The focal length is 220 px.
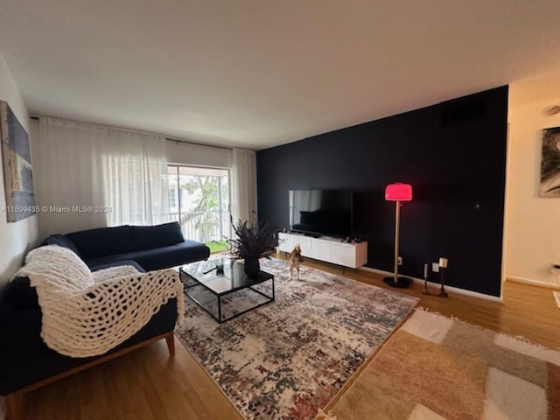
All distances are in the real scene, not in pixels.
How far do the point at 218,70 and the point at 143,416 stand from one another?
2.64 meters

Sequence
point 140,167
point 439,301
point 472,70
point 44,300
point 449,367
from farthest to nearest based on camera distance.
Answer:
point 140,167 → point 439,301 → point 472,70 → point 449,367 → point 44,300

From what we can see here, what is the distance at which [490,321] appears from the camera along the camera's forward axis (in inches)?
87.0

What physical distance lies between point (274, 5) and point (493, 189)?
297cm

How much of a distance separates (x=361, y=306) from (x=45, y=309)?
2684mm

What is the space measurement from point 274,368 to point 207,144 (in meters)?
4.51

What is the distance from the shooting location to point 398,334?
80.0 inches

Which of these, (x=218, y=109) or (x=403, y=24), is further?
(x=218, y=109)

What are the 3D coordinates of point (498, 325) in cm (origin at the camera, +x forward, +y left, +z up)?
(215, -212, -112)

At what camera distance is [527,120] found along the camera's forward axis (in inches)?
120

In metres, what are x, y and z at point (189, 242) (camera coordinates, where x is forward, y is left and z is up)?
(4.00, 1.64, -0.59)

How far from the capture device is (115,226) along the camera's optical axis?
3.73 meters

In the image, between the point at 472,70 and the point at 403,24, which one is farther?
the point at 472,70

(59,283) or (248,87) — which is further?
(248,87)

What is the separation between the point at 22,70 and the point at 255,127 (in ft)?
8.60

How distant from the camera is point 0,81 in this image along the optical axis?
5.65 feet

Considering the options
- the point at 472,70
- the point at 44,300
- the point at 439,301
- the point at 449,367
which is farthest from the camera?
the point at 439,301

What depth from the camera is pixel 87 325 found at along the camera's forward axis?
1425mm

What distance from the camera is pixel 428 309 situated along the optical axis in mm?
2459

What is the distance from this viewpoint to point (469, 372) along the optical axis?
1.59 meters

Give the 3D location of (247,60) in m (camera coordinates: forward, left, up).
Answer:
(1.91, 0.28, 1.28)

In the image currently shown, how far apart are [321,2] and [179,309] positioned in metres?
2.40

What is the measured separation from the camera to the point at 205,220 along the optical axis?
5.28 meters
